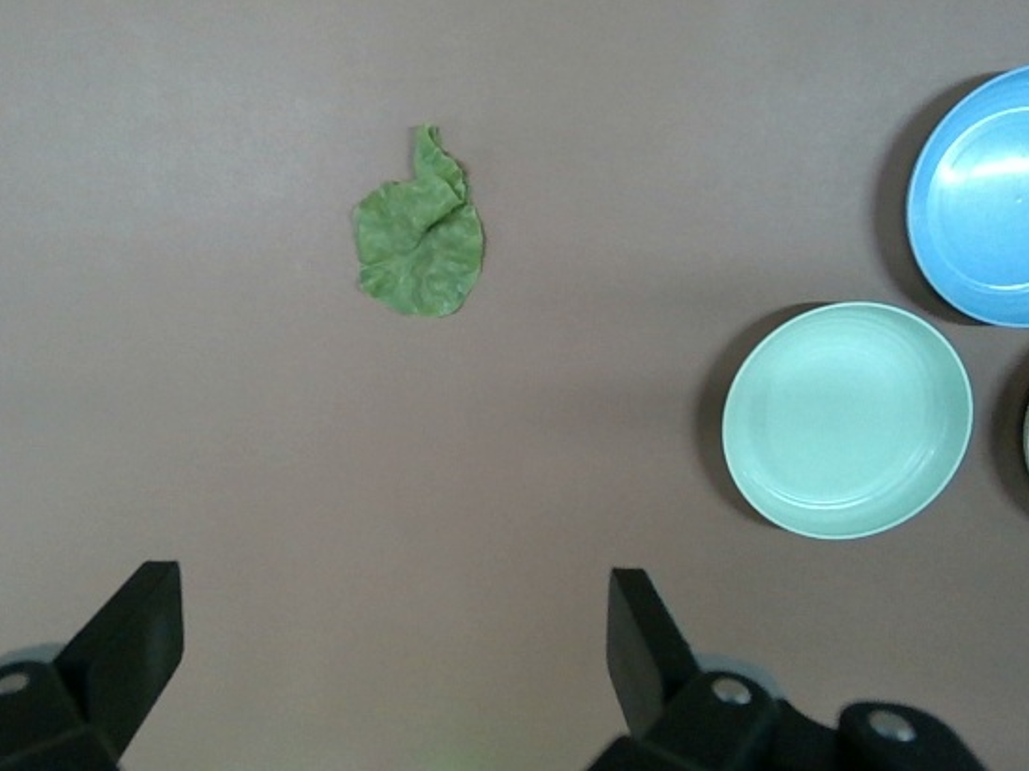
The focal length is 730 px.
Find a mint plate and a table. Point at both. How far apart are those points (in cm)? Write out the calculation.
Mint plate: at (848, 420), depth ≈ 59.4 cm
Table: at (395, 652), depth ≈ 65.2 cm
Gap in the image plane ≈ 43.5 cm
Depth gap = 65.2 − 59.4 = 5.8 cm
Distance = √(gap in the image plane² + depth gap²) = √(43.5² + 5.8²) = 43.9 cm
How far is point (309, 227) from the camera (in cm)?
59.0
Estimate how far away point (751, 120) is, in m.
0.566
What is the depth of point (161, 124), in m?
0.579
